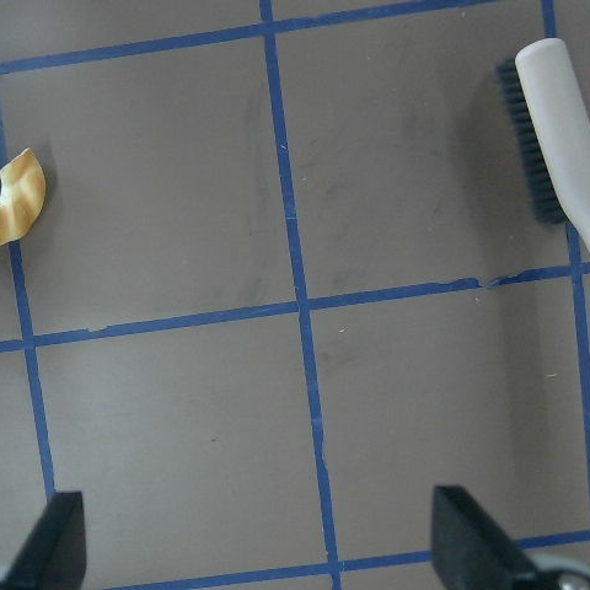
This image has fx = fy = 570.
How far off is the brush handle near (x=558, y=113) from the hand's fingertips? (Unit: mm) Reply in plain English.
Distance from the fingertips to the brush handle near (x=558, y=113): 428 mm.
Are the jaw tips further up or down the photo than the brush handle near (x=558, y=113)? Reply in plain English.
The jaw tips are further down in the photo.
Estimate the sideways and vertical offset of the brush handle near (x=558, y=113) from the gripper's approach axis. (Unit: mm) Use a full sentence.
It's 256 mm to the right and 173 mm up.
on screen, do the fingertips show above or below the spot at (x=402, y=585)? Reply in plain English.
The fingertips appear above the spot at (x=402, y=585) in the shot.
